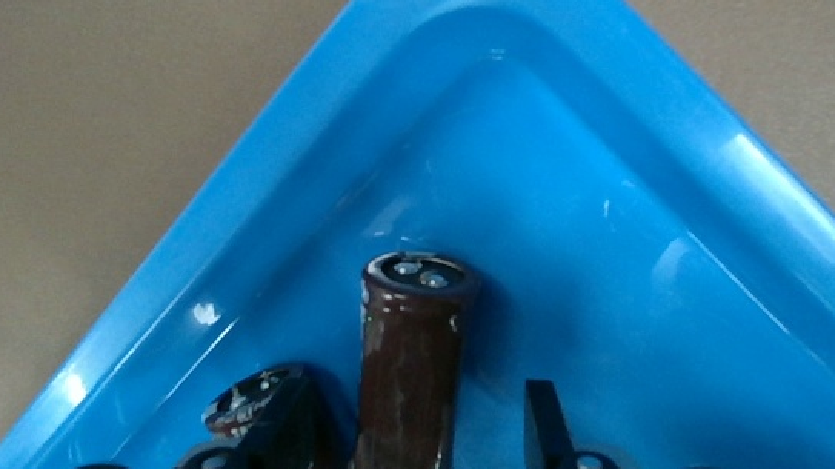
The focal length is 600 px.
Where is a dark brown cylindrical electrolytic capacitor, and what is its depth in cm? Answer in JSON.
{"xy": [420, 296], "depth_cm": 13.5}
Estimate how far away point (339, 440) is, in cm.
17.4
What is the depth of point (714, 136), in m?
0.114
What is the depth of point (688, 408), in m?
0.160
